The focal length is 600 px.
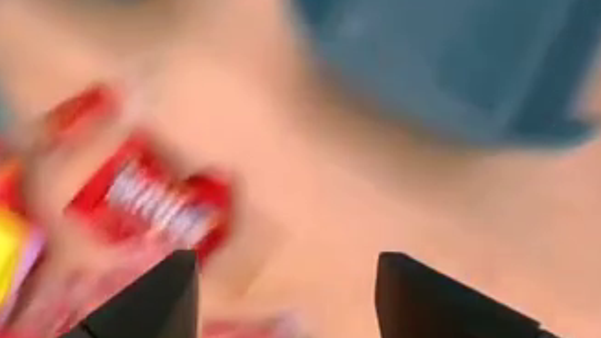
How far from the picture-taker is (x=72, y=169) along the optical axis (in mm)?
311

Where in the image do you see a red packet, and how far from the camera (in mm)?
(149,202), 299 mm

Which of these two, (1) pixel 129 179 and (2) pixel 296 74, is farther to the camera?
(2) pixel 296 74

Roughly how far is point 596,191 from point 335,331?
15.4 centimetres

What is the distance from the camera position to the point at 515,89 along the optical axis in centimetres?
32.8

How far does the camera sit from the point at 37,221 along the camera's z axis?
0.985ft

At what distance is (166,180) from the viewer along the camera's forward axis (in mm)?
298

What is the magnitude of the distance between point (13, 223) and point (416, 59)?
0.23 m

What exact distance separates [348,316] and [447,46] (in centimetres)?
15.3

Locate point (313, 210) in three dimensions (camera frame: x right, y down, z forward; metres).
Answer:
(0.006, 0.022, 0.317)

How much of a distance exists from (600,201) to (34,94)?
308mm

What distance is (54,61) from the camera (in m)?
0.32

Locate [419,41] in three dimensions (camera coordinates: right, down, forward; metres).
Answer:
(0.063, -0.069, 0.330)

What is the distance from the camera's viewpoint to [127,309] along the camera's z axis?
0.08 m

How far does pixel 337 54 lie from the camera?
0.32m

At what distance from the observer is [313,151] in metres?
0.32
